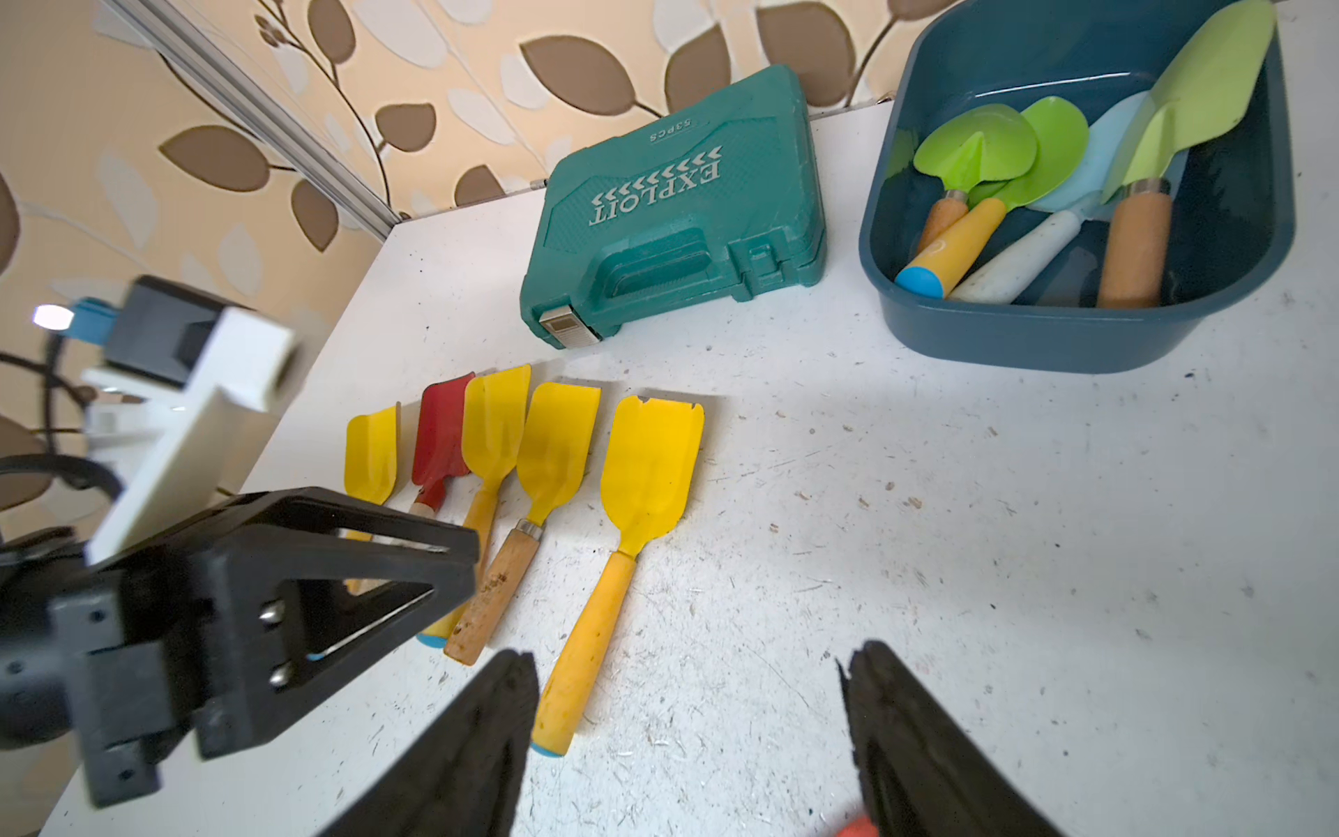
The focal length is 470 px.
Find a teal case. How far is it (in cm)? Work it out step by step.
Location: (673, 210)
Edges: (533, 245), (817, 169)
Span in the image = sqrt((817 - 533)^2 + (245 - 169)^2) = 294 px
True span ≈ 23.9 cm
Distance from the camera = focal length * true span / span in the image = 470 * 23.9 / 294 = 38.2 cm
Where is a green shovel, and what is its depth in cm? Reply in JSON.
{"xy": [1188, 101], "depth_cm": 22.8}
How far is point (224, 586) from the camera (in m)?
0.145
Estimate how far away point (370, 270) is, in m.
0.647
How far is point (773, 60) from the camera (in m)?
0.411
